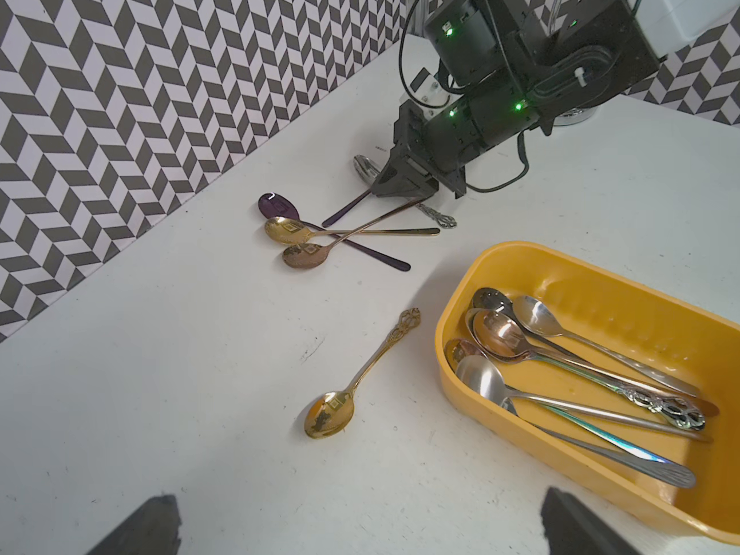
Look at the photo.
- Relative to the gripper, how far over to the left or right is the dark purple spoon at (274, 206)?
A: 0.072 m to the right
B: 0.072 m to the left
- B
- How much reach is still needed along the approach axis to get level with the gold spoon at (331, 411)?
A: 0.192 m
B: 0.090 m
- A
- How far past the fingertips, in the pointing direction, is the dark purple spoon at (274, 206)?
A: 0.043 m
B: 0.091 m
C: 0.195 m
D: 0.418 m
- D
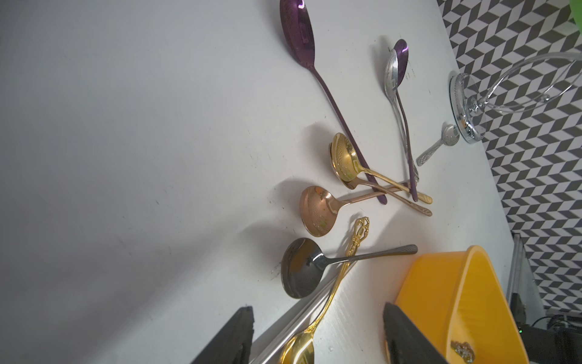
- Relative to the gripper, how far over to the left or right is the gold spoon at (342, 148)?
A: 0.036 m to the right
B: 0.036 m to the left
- A
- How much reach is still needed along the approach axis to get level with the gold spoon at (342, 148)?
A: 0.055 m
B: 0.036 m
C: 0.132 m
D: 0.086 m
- C
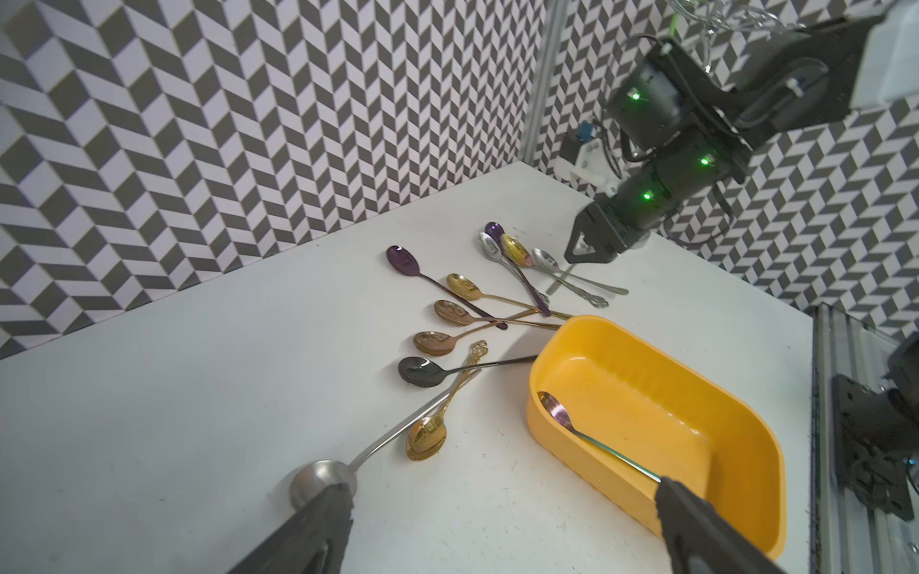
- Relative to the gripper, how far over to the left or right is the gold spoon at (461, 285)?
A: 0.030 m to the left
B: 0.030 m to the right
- A
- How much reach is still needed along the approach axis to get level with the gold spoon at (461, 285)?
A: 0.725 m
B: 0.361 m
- B
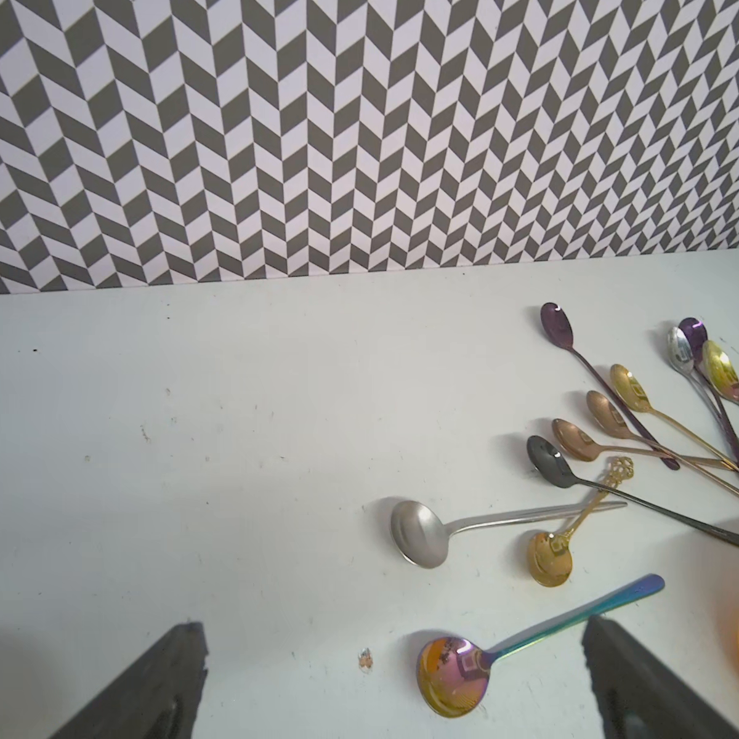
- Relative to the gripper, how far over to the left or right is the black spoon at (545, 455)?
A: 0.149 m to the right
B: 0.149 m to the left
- A
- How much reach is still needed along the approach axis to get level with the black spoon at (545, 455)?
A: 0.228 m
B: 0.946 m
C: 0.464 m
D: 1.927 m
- A
